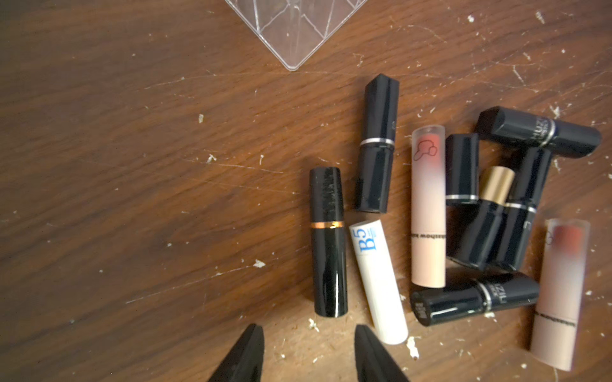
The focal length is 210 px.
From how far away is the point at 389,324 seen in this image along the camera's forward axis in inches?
4.96

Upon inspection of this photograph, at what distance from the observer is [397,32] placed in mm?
150

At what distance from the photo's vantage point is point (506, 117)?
13.5cm

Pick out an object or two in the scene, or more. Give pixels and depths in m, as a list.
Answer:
- brown table (132,165): 0.128 m
- white tube (379,284): 0.125 m

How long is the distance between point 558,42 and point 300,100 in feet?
0.677

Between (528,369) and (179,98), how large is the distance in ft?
0.969

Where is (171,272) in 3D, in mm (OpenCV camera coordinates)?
(-81, 36, 129)

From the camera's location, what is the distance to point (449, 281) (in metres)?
0.147

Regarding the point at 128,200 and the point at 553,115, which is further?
the point at 553,115

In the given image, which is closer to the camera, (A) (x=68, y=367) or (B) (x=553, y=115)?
(A) (x=68, y=367)

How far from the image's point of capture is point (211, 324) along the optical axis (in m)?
0.130

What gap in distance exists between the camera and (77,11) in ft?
0.420

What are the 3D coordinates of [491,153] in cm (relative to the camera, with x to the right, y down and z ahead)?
(13.4, -3.7, 15.5)

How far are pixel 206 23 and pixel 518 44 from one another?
0.224 metres

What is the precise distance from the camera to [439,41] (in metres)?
0.154

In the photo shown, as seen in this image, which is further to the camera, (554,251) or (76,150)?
(554,251)

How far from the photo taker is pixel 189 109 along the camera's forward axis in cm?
13.3

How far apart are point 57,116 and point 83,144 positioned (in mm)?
21
